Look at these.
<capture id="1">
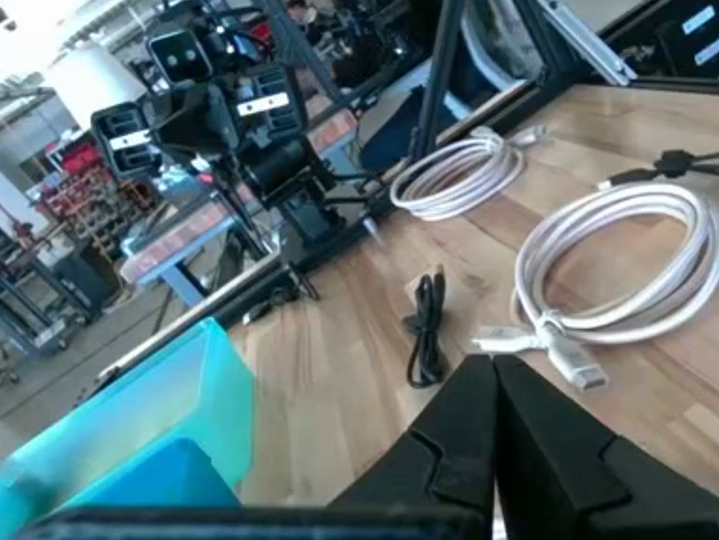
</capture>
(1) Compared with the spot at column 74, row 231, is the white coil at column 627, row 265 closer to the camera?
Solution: Yes.
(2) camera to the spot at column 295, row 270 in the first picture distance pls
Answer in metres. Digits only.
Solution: 0.736
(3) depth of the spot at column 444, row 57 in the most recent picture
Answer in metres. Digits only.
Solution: 0.717
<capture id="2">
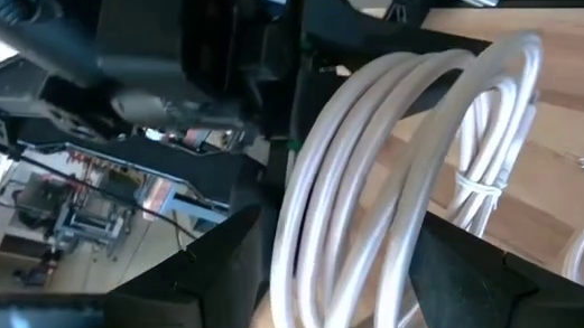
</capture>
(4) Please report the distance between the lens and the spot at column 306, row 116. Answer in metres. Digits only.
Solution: 0.148
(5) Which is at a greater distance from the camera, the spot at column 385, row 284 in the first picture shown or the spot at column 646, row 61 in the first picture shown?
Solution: spot at column 646, row 61 in the first picture shown
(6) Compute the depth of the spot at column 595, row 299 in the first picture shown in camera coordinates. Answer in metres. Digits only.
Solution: 0.373
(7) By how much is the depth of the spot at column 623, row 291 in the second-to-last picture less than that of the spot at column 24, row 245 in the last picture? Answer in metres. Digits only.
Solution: 4.080
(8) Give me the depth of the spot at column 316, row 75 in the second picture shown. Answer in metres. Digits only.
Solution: 0.148
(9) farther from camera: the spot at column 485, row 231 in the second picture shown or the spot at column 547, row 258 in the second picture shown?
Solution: spot at column 485, row 231 in the second picture shown
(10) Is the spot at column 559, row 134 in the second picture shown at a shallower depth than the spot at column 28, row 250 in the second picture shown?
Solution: Yes.
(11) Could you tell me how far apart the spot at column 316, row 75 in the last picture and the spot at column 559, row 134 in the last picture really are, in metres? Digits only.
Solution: 0.263
